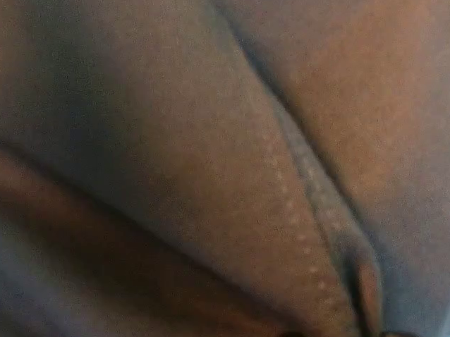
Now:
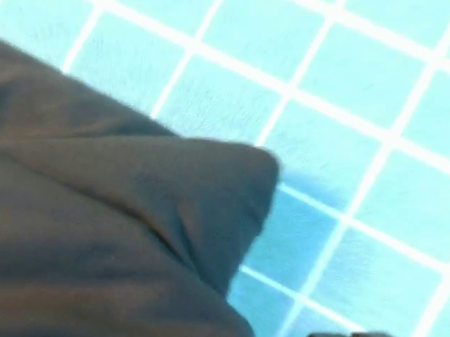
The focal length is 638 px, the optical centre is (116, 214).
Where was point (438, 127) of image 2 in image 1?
out of view
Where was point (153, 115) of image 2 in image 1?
out of view
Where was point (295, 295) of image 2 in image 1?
out of view
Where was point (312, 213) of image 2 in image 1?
out of view
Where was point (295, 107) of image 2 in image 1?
out of view
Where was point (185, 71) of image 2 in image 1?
out of view
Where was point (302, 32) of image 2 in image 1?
out of view
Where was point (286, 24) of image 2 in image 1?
out of view
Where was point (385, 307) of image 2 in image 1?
out of view
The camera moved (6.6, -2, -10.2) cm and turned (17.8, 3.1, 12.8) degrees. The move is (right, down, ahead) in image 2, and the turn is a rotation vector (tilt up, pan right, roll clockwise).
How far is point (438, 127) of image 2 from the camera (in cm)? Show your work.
Same point in image 1: out of view, so can't triangulate
Depth ≈ 27.8 cm
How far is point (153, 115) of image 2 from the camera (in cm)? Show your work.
Same point in image 1: out of view, so can't triangulate
Depth ≈ 29.8 cm
